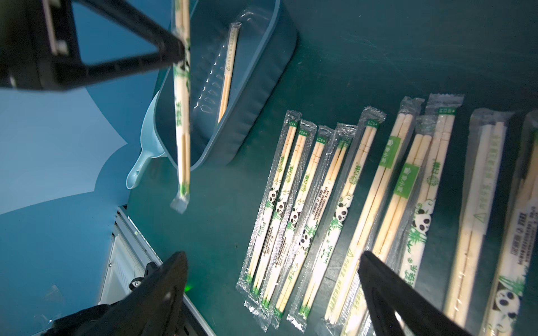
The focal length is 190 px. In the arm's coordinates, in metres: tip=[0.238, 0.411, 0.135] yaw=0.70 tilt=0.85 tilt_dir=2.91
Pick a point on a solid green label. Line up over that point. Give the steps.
Solid green label: pixel (393, 144)
Going straight down, the gripper lands at: (335, 233)
Error right in the image: about 0.057 m
Error up in the image: about 0.079 m
Image right, in the arm's axes = (cos(yaw), sin(yaw)) = (cos(0.70), sin(0.70)) = (0.765, 0.644)
Image up, in the arm's axes = (-sin(yaw), cos(yaw)) = (-0.644, 0.765)
Move = error right * image right + error up * image up = 0.057 * (0.765, 0.644) + 0.079 * (-0.644, 0.765) = (-0.007, 0.097) m
New position = tip + move = (0.238, 0.411) + (-0.007, 0.097) = (0.231, 0.508) m
Length of the move = sqrt((-0.007)^2 + 0.097^2) = 0.097 m
Lined up to begin with (within 0.02 m)? 0.097 >= 0.02, so no
